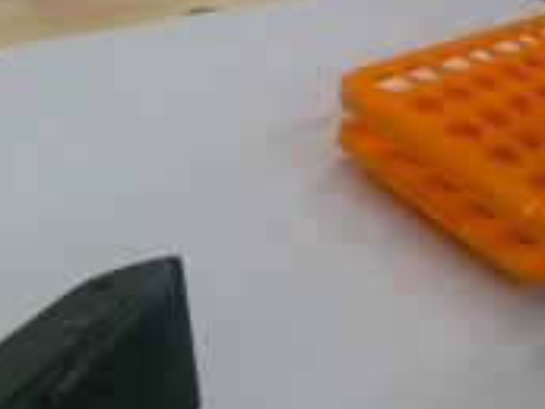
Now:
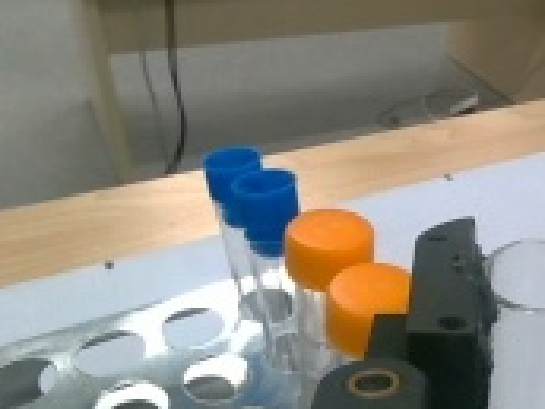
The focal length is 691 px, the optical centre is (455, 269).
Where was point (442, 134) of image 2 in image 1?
[17, 7]
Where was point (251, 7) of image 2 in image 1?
out of view
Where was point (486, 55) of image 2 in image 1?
out of view
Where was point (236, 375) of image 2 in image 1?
out of view
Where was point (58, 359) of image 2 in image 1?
out of view
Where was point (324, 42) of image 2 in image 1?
out of view
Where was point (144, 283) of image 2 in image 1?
out of view
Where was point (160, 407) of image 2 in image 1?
out of view
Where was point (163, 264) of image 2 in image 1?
out of view
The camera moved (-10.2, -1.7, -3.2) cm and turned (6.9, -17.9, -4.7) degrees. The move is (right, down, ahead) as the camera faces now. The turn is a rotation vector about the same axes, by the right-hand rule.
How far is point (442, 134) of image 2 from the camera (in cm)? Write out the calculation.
Match in image 1: (17, 7)
Lens distortion: too large to triangulate
Depth by eye: about 52.3 cm
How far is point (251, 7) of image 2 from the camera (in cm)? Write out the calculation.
Match in image 1: out of view, so can't triangulate
Depth by eye: about 147.7 cm
